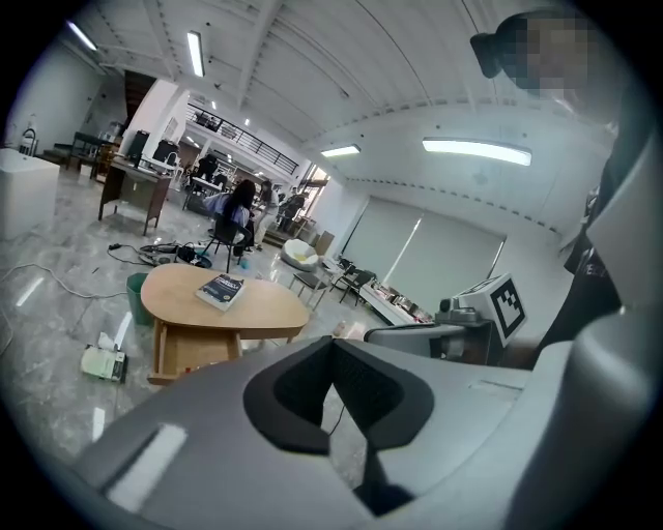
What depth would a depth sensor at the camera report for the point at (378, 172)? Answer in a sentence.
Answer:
From the viewpoint of this photo, the point at (378, 172) is 3.47 m away.
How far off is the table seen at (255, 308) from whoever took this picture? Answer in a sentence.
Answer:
From where the picture was taken, the table seen at (255, 308) is about 0.85 m away.
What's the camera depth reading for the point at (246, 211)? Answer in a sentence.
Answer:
In this image, the depth of the point at (246, 211) is roughly 1.58 m.
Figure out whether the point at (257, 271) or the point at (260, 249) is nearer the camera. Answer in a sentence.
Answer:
Of the point at (260, 249) and the point at (257, 271), the lower depth value goes to the point at (257, 271).
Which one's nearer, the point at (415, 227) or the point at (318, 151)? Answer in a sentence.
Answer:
Looking at the point at (415, 227) and the point at (318, 151), the camera sits closer to the point at (415, 227).
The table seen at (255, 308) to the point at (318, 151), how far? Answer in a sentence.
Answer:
The estimated distance from the point at (318, 151) to the table seen at (255, 308) is 4.51 m.
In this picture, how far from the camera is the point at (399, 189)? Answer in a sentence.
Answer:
The depth of the point at (399, 189) is 3.58 m.
